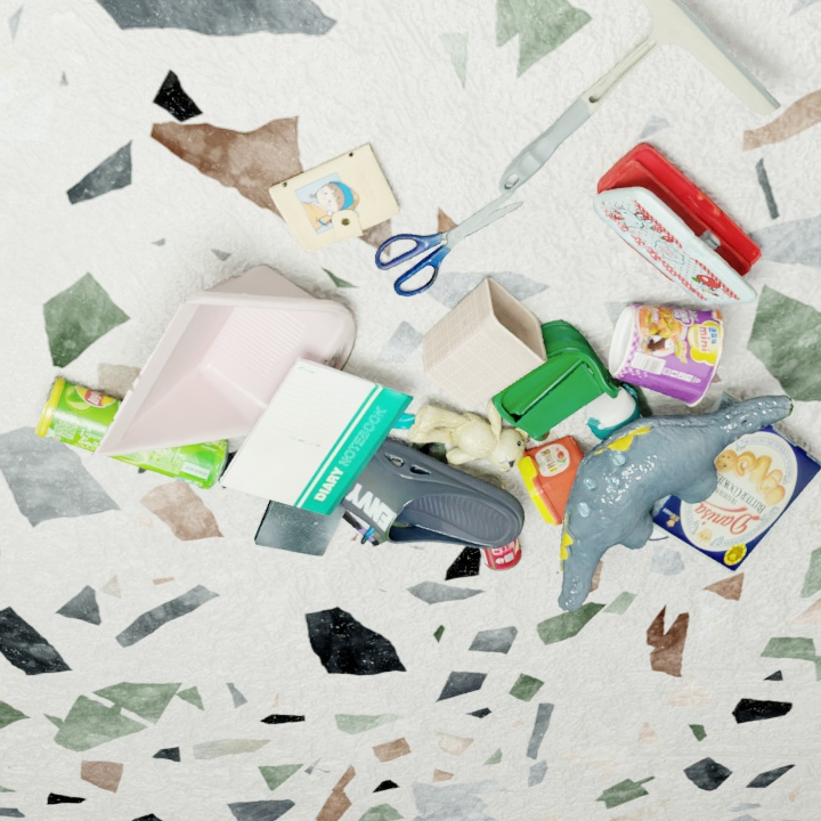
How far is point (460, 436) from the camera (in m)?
1.22
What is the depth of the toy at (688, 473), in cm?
119.6
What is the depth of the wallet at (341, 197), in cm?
108.6
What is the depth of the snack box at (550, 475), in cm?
129.1
